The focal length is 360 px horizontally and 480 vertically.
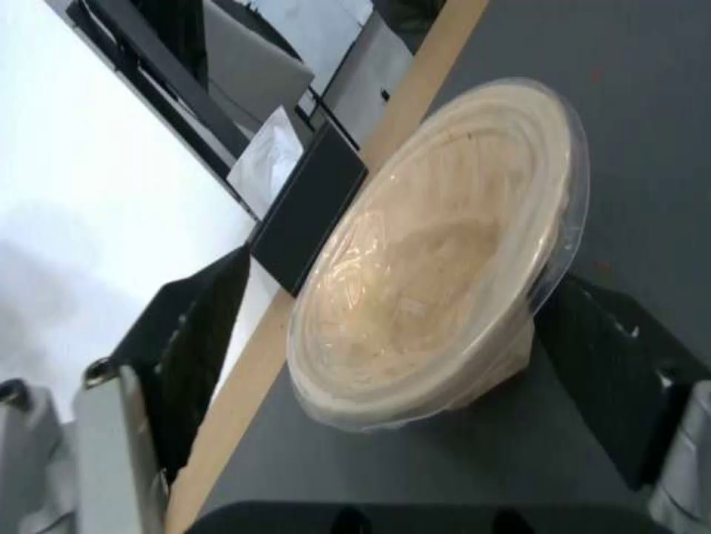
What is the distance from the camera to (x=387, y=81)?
114.38 inches

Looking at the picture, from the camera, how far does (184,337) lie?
85 millimetres

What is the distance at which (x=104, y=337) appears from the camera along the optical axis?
0.607m

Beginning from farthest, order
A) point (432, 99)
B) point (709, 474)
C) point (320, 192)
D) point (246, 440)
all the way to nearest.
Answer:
point (320, 192)
point (432, 99)
point (246, 440)
point (709, 474)

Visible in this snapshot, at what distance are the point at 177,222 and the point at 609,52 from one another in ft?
2.060

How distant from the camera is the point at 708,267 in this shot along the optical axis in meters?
0.128

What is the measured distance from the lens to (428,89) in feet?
1.719

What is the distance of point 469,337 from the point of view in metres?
0.099

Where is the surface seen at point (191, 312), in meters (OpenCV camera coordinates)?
(-0.040, 0.008, 0.089)

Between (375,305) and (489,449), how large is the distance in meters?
0.094

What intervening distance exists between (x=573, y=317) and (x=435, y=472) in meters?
0.107

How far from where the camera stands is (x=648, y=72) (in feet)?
0.645

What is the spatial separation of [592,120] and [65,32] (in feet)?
2.383

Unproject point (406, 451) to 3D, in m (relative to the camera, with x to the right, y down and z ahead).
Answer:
(0.030, 0.077, 0.203)

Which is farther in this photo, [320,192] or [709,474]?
[320,192]

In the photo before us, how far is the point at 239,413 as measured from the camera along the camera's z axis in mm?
485

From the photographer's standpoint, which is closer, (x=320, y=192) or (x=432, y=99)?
(x=432, y=99)

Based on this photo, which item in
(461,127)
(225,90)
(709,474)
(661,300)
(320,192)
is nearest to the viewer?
(709,474)

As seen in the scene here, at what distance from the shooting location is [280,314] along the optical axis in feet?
1.877

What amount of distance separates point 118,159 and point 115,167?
0.036 feet

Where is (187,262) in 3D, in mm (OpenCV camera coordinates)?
(-299, -8, 642)

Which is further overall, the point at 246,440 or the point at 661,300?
the point at 246,440

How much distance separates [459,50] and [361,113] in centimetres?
248.3
